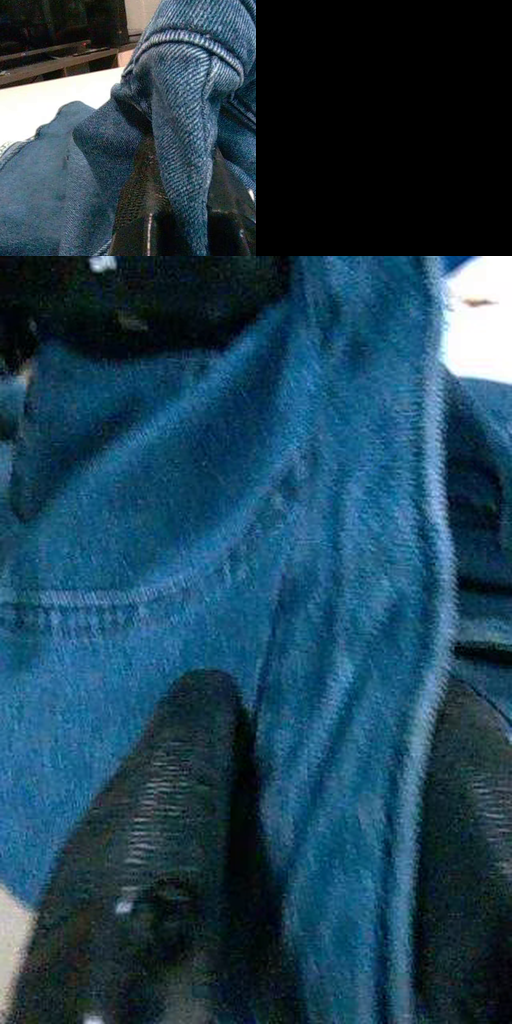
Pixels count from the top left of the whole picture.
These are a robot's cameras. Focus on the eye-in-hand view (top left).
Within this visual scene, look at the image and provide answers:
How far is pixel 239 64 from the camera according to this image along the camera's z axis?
0.066 metres

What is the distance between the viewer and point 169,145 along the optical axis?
6.0 centimetres

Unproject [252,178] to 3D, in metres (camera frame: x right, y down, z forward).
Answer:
(0.054, 0.022, 0.101)

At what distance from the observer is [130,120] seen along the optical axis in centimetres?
10.0

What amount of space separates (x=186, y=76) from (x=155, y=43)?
1.4cm

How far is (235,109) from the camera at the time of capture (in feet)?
0.326

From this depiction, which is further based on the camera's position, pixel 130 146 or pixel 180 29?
pixel 130 146

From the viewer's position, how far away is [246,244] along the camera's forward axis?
0.051 meters

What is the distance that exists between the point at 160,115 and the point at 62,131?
1.026 feet

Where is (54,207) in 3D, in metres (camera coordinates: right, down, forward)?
(-0.064, 0.071, 0.228)

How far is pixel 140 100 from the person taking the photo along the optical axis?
3.47 inches

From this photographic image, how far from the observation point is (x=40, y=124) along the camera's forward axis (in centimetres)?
43.5

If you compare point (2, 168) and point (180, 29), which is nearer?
point (180, 29)

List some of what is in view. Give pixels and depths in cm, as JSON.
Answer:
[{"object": "denim", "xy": [191, 119], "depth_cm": 5.8}]

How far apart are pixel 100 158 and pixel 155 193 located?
5.1 centimetres

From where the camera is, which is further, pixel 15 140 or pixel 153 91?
pixel 15 140

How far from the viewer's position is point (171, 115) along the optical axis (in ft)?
0.195
